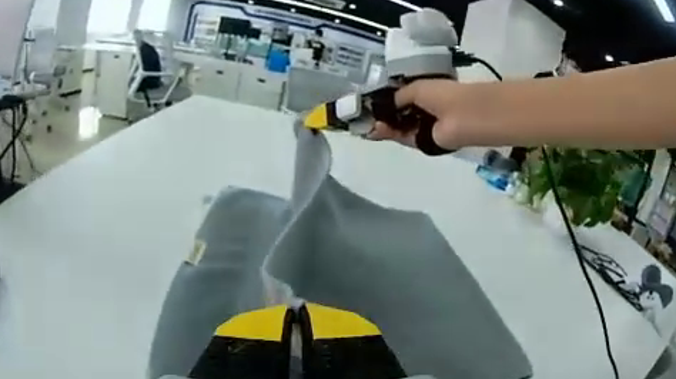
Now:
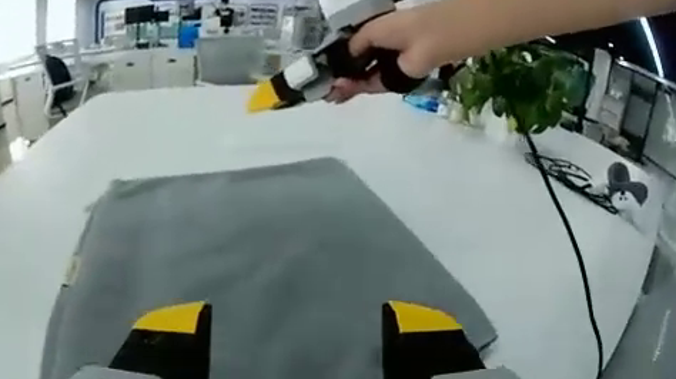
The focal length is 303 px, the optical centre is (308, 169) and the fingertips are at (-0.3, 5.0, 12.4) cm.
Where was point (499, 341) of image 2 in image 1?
[533, 378]
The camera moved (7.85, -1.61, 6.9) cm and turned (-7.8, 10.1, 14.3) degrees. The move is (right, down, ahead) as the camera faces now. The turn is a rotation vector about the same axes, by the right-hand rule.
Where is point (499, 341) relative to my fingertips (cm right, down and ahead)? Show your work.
Match in image 1: (533, 378)
Lens distortion: too large to triangulate
Estimated depth: about 19.5 cm
Right of the camera: about 16.9 cm
Down from the camera: about 15.2 cm
Offset = (right, down, depth) - fingertips = (16.9, 15.2, 19.5) - (-0.3, 5.0, 12.4) = (17.2, 10.2, 7.1) cm
Between the fingers? no
